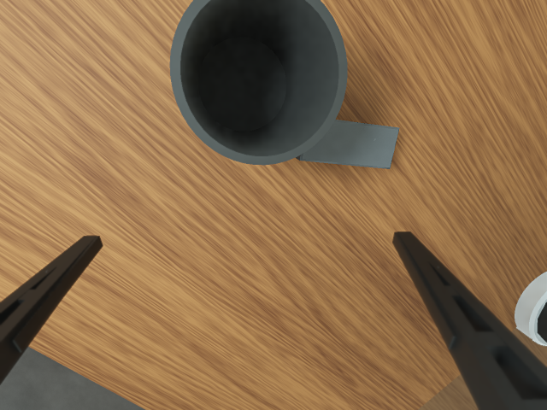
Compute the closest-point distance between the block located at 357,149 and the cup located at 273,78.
9 millimeters
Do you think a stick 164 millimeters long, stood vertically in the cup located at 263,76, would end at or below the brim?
nope
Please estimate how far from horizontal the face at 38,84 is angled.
0°
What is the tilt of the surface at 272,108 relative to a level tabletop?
0°
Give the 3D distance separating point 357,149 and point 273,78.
80 millimeters
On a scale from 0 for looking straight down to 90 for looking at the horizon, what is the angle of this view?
21°
